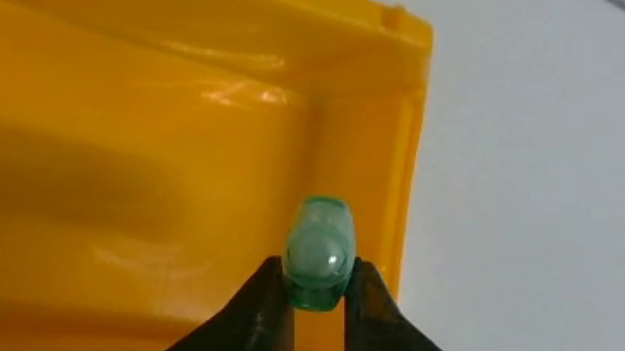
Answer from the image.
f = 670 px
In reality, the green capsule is 0.014 meters wide.
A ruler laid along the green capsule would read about 0.024 meters.
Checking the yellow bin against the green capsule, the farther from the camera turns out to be the yellow bin.
